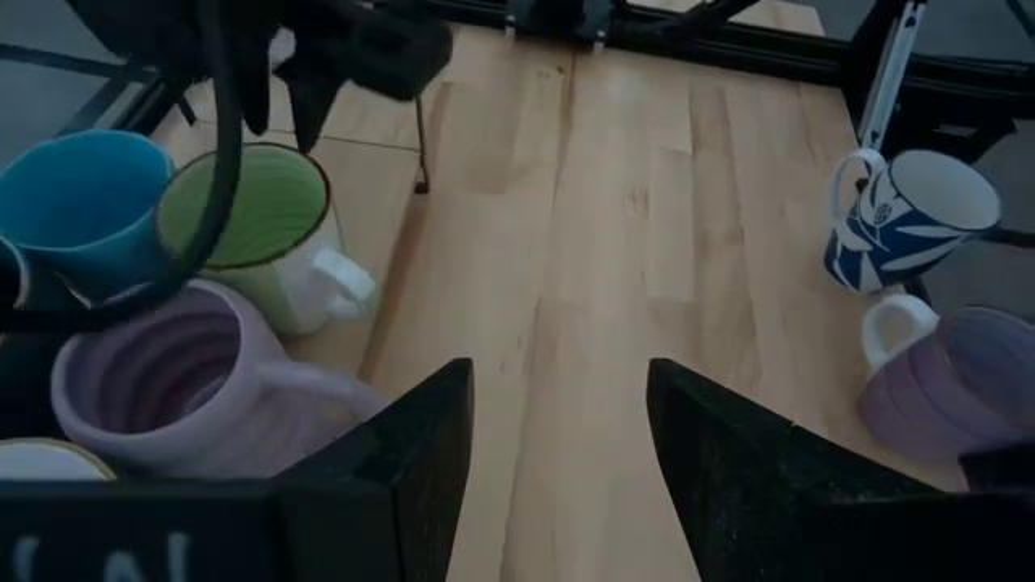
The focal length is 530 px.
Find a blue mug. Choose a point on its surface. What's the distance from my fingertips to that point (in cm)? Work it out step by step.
Where the fingertips would meet: pixel (569, 387), depth: about 11.0 cm
Blue mug: pixel (925, 209), depth: about 38.9 cm
Forward = object depth - fingertip depth = 38.9 - 11.0 = 27.9 cm
Right of the fingertips: about 29.4 cm
Down from the fingertips: about -8.4 cm
Distance = sqrt(forward^2 + right^2 + down^2) = sqrt(27.9^2 + 29.4^2 + (-8.4)^2) = 41.4 cm
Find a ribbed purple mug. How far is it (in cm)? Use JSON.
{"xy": [185, 398], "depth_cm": 28.8}
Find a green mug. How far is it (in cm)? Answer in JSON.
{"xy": [278, 259], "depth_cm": 25.9}
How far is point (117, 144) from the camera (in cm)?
30.5
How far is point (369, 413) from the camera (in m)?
0.259
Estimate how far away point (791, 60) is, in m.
0.645
